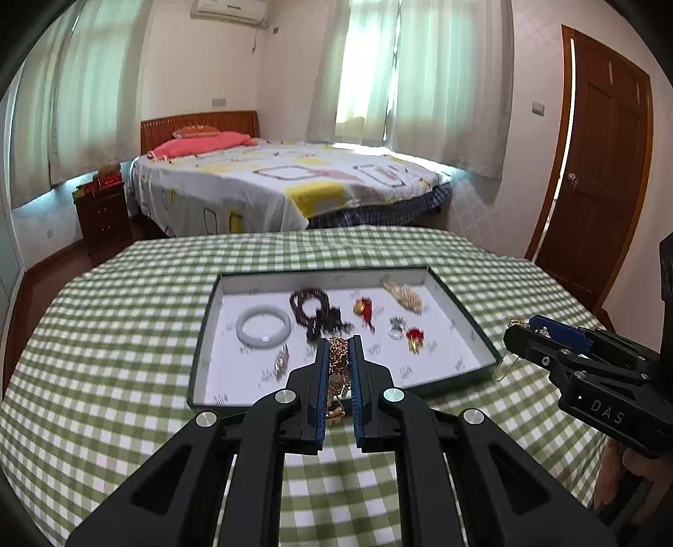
Operator: How far is point (x=205, y=131) from where the picture was taken?
Robot: That's 1727 mm.
Operator: Which is the far one, point (x=378, y=170) or point (x=471, y=171)?
Robot: It's point (x=471, y=171).
Operator: Find which of point (x=427, y=219) and point (x=552, y=326) lies farther from the camera.
Robot: I think point (x=427, y=219).
Operator: Point (x=523, y=104) is further than point (x=203, y=384) by how much?
Robot: Roughly 838 mm farther from the camera.
Operator: How far from point (x=552, y=326) is point (x=471, y=171)?
Robot: approx 1698 mm
